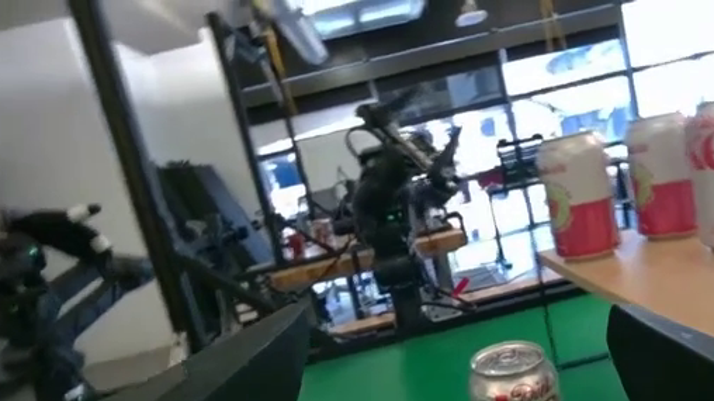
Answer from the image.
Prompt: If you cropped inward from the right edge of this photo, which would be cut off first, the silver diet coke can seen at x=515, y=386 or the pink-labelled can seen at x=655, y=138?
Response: the pink-labelled can

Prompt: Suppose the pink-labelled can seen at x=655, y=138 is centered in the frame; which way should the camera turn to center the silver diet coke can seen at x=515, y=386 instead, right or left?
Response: left

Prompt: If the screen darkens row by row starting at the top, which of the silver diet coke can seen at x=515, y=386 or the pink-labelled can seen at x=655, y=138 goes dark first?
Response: the pink-labelled can

